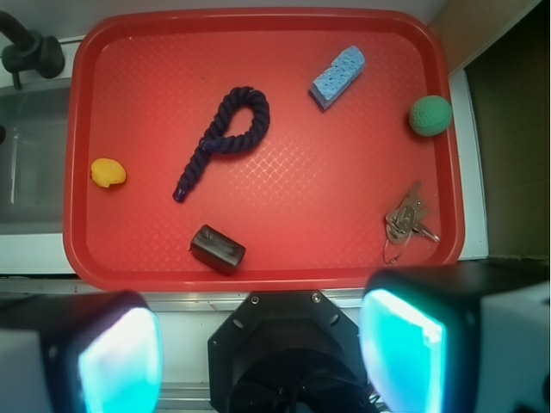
- the ball at 430,116 how wide
A: 40 millimetres
B: 22 millimetres
- A: 40 millimetres
- From where this photo was taken, how far away is the ball at 430,116?
A: 543 millimetres
B: 274 millimetres
- B: 274 millimetres
